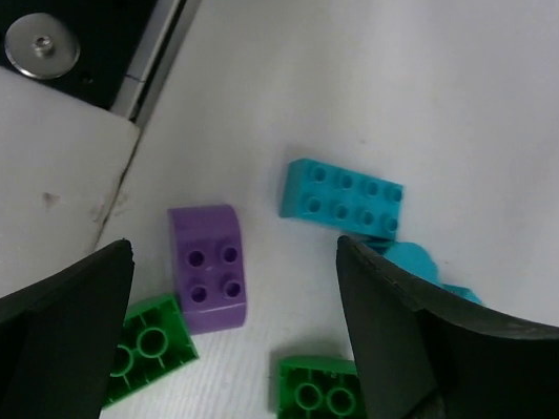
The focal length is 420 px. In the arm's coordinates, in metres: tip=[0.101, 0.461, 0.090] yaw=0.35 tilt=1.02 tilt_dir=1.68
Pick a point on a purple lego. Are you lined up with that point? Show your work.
Purple lego: pixel (206, 231)
Where the gripper would land if lowered straight down: (201, 246)
Error right in the picture: about 0.003 m
Error up in the picture: about 0.008 m
Picture right, in the arm's axes = (cos(yaw), sin(yaw)) = (cos(0.35), sin(0.35)) = (0.939, 0.343)
Picture up, in the arm's axes = (-sin(yaw), cos(yaw)) = (-0.343, 0.939)
Move = error right * picture right + error up * picture up = 0.003 * (0.939, 0.343) + 0.008 * (-0.343, 0.939) = (0.000, 0.009) m
Goal = tip + move = (0.101, 0.461) + (0.000, 0.009) = (0.101, 0.470) m
Distance to move = sqrt(0.000^2 + 0.009^2) = 0.009 m
Lined up (within 0.02 m)? 0.009 < 0.02, so yes
